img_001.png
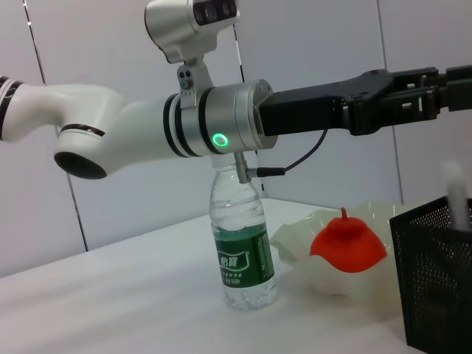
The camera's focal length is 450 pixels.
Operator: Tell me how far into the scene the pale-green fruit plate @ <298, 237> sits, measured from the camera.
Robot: 0.571 m
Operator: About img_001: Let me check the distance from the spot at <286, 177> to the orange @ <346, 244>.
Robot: 0.475 m
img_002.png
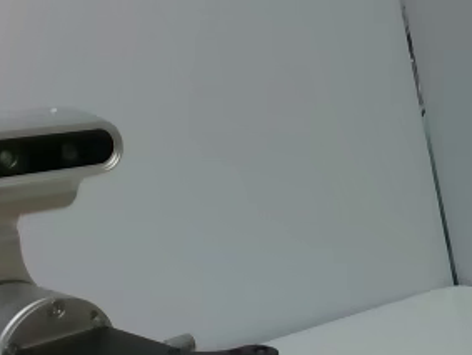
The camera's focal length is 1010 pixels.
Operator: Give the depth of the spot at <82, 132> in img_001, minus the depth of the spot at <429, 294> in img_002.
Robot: -0.545 m
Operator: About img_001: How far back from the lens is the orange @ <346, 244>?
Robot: 0.491 m
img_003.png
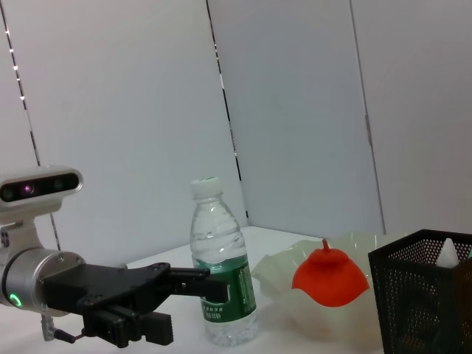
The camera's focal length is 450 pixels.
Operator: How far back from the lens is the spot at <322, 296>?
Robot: 0.475 m
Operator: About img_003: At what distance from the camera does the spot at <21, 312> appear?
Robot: 0.716 m
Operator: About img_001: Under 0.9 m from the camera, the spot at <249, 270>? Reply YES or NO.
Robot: YES
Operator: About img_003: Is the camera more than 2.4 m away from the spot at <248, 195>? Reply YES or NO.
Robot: NO
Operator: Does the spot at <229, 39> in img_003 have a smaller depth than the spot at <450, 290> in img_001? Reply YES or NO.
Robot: NO
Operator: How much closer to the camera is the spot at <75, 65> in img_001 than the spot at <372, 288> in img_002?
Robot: 0.142 m
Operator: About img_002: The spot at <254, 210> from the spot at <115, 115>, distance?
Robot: 0.157 m
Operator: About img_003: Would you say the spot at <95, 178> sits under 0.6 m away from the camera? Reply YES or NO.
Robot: NO
